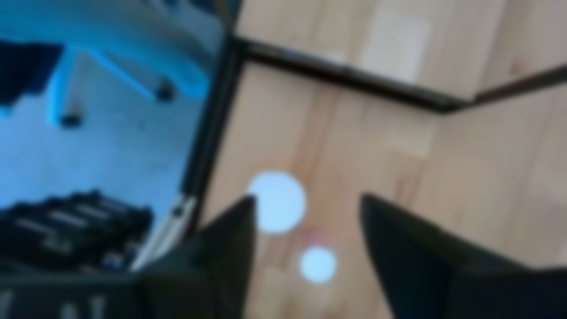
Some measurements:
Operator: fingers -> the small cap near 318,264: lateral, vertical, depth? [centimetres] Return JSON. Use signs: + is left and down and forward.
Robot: {"left_cm": -1.5, "down_cm": 9.6, "forward_cm": 7.9}
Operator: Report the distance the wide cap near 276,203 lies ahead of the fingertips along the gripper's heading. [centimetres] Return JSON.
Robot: {"answer_cm": 9.2}
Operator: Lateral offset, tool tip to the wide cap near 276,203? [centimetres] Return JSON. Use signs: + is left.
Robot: {"left_cm": 1.6}
